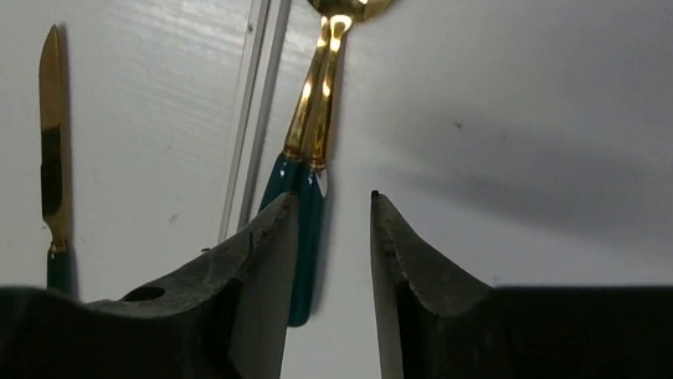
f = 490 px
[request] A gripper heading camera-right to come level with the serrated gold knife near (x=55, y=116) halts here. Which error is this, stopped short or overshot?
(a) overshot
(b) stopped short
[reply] (a)
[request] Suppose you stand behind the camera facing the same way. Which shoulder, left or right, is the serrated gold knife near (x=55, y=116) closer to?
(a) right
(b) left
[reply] (b)
